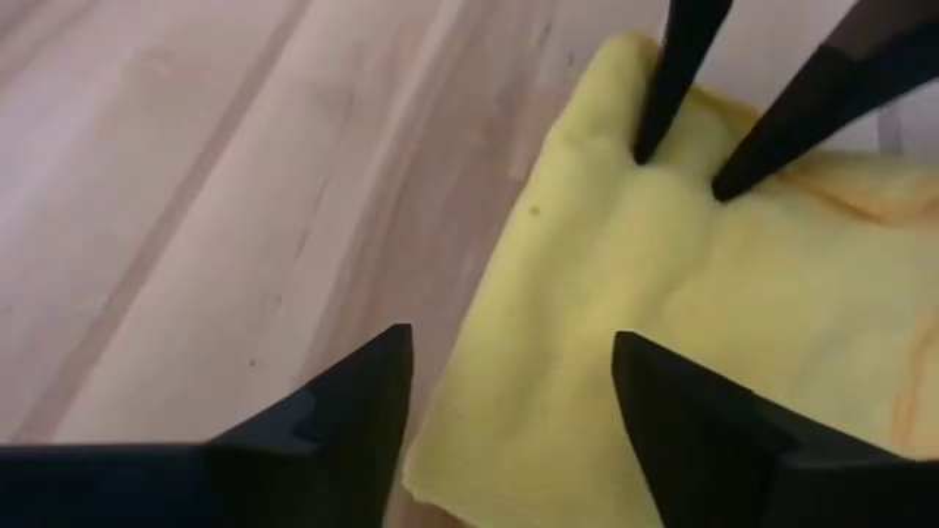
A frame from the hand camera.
If the gripper were to line up with the yellow towel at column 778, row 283, would it shift left or right?
Answer: Right
remaining fingertip advance to the yellow towel?
Answer: 0.045 m
